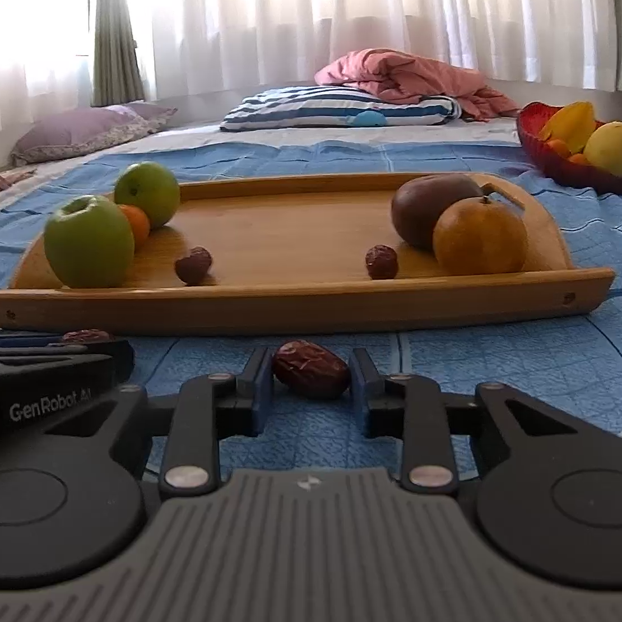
Prompt: In the image, going from the wooden tray at (288,244) to the dark brown fruit at (314,373), is the direction up or down?
Response: down

Prompt: Is the red bowl at (534,115) a place that the small orange at (142,226) reaches by moving closer to the camera or farther from the camera?
Response: farther

Prompt: Depth relative to the camera, the wooden tray at (288,244) vs the red bowl at (534,115): closer or farther?
Response: closer

Prompt: Tell me whether the dark brown fruit at (314,373) has to head closer to the camera or farther from the camera to reach the small orange at (142,226).
Response: farther

